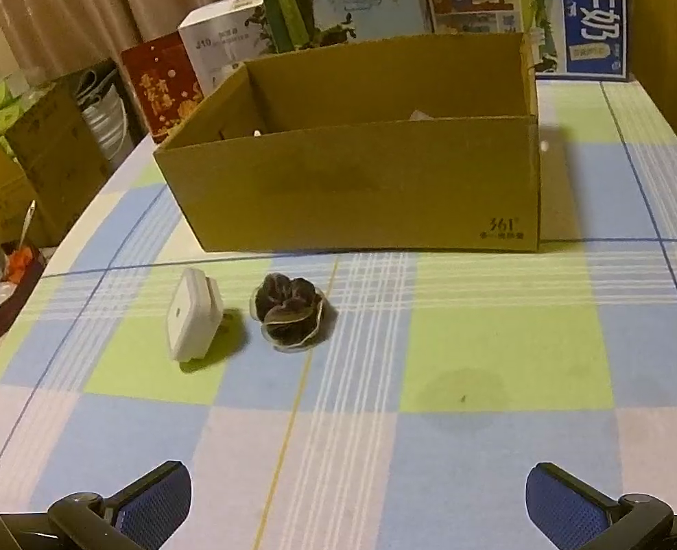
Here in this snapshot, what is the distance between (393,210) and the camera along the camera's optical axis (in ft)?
1.406

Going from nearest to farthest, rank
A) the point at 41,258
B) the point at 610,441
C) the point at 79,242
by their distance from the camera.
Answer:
the point at 610,441 < the point at 79,242 < the point at 41,258

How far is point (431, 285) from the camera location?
42.0 cm

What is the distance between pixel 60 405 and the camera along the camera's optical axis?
422mm

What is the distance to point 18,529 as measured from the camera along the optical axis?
2.75 inches

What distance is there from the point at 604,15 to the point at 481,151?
16.40 inches

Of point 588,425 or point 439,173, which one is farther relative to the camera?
point 439,173

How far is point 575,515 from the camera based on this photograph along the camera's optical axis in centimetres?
9.2

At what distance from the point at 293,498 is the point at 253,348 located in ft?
0.470

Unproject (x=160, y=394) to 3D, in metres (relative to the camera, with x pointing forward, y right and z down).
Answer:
(0.402, -0.149, 0.096)

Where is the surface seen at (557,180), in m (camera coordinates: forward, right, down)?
(0.484, 0.221, -0.101)

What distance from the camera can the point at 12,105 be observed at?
1.294 m

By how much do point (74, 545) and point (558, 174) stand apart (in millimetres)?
524

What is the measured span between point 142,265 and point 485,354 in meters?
0.389

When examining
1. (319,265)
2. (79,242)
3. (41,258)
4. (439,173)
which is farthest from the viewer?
(41,258)

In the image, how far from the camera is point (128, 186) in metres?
0.713

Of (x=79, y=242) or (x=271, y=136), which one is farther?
(x=79, y=242)

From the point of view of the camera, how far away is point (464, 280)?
0.414 m

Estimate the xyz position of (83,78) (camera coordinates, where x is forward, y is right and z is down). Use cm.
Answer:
(148.3, -84.8, -68.1)

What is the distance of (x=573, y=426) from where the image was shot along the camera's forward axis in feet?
0.966

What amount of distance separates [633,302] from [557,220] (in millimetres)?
116

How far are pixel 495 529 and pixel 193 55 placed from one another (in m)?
0.708

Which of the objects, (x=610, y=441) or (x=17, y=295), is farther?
(x=17, y=295)
